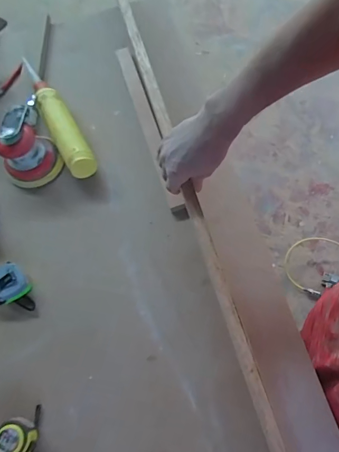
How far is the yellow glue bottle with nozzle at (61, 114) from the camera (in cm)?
68.8
